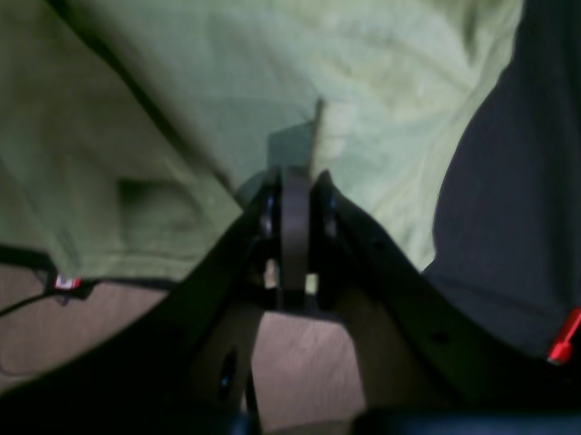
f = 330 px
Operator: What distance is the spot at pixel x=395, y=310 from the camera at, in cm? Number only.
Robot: 6.0
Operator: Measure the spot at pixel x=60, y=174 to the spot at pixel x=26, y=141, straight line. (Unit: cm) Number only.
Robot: 1.9
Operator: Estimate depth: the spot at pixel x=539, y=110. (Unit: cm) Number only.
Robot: 22.1
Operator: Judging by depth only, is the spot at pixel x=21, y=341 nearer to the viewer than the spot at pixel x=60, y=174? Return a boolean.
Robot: false
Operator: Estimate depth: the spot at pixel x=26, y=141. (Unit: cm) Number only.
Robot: 15.7
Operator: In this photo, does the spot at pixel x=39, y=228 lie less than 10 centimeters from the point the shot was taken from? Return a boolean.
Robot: false
